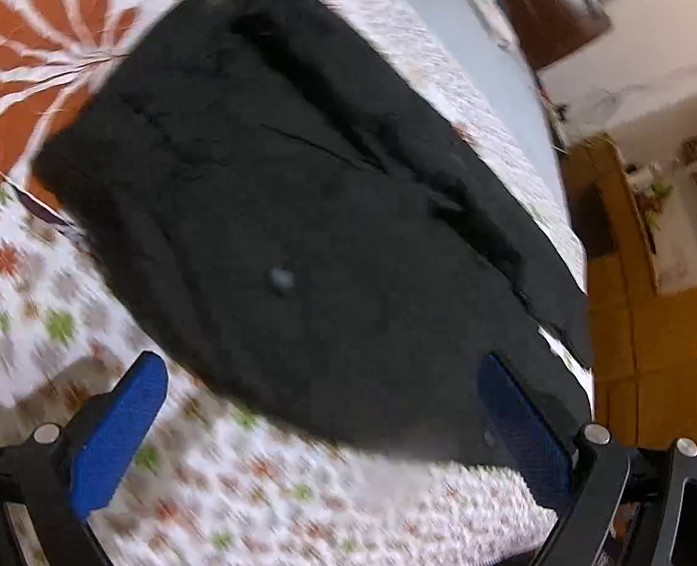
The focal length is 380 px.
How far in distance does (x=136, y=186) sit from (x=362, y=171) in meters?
0.163

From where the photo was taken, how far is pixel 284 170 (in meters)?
0.202

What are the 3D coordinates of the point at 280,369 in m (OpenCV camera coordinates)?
(-0.032, 0.041, 0.174)

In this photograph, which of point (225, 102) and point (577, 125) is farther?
point (577, 125)

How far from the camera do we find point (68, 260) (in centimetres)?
12.3

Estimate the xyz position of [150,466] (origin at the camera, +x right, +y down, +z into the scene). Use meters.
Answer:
(-0.082, 0.081, 0.132)

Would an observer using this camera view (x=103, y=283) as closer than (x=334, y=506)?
Yes

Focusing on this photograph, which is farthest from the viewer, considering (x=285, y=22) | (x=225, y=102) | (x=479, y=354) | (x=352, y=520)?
(x=479, y=354)

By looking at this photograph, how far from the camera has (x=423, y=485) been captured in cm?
26.4

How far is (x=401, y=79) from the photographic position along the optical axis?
408 millimetres

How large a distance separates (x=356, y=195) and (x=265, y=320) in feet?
0.370

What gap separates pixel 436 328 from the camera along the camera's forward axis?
28.1cm

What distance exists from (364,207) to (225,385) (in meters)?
0.146

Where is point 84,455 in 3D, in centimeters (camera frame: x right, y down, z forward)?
(-5.5, 3.9, 6.1)

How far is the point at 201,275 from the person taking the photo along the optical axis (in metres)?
0.148

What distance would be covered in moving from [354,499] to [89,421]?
0.187 meters

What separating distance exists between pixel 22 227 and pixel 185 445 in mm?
117

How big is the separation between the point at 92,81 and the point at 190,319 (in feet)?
0.432

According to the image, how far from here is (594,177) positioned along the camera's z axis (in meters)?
1.994

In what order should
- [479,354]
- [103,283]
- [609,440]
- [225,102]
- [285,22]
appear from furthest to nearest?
[479,354] → [285,22] → [225,102] → [103,283] → [609,440]

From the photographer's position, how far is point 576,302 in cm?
72.7

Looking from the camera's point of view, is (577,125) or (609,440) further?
(577,125)

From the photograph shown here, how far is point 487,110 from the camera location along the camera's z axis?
67.2cm
